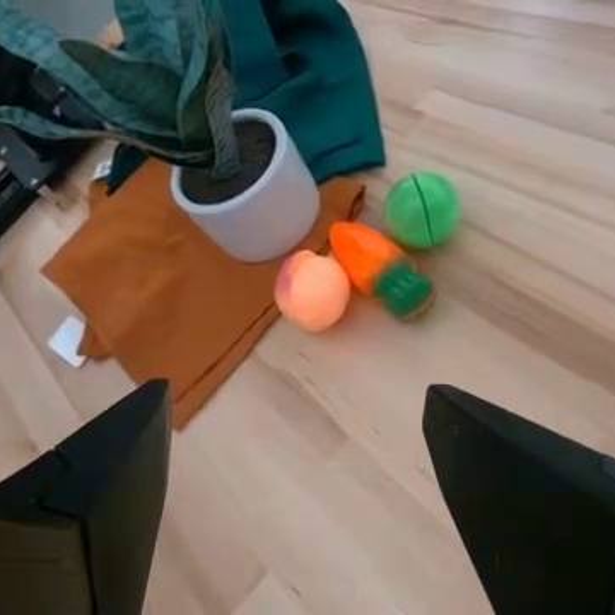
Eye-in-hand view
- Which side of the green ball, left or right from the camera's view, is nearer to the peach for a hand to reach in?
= left
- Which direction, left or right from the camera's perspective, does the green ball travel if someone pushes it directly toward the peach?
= left
